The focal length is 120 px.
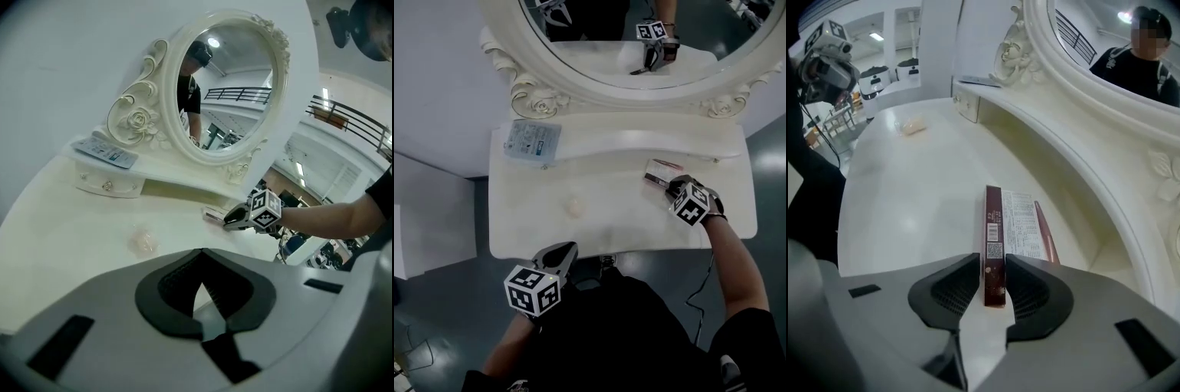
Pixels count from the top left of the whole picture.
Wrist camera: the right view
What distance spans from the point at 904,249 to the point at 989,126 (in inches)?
12.14

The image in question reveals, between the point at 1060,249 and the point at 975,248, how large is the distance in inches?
4.41

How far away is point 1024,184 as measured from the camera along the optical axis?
0.593ft

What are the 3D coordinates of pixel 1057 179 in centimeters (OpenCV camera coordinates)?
(14.2, -3.3, 19.8)

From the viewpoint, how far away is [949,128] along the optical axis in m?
0.25

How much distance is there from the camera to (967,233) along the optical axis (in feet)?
0.42

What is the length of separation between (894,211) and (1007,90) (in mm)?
348

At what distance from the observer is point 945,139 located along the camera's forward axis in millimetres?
222

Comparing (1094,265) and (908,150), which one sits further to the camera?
(908,150)

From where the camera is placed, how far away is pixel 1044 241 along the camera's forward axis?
0.13 meters

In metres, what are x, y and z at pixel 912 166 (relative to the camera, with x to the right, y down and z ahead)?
(-0.118, -0.048, 0.174)

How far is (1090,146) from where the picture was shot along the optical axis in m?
0.12

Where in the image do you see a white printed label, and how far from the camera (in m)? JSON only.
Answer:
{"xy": [1018, 223], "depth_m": 0.132}

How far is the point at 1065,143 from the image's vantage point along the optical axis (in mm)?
99

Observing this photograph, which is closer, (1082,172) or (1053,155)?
(1082,172)

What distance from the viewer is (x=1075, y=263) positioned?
0.12 meters

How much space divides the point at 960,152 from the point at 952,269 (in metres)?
0.19

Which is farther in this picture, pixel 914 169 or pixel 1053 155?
pixel 1053 155
